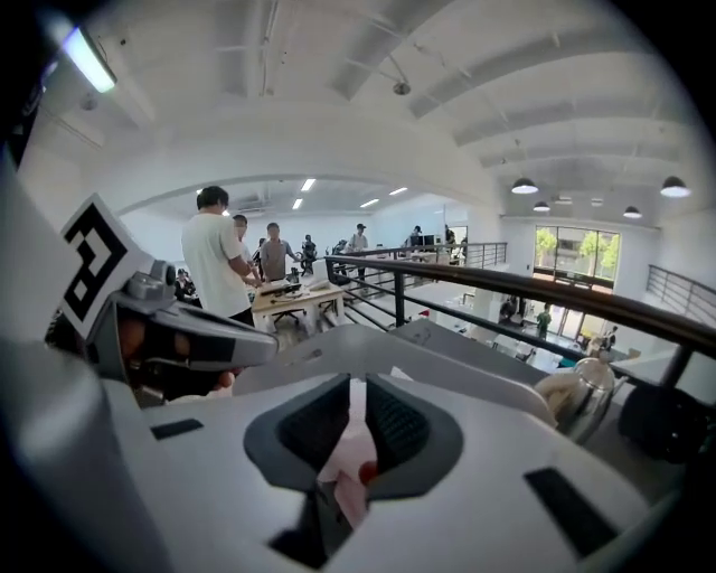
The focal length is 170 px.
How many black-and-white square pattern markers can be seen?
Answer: One
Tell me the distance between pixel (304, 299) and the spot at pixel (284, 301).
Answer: They're about 0.5 feet apart.
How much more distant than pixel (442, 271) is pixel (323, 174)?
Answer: My estimate is 3.9 feet.
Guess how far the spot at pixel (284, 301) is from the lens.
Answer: About 4.3 feet.
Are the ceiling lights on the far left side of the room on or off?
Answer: On
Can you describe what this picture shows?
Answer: A fisheye view from a gripper shows its dark jaws around something pinkish, with people standing by desks and a black railing overlooking a lower floor in a bright white hall.
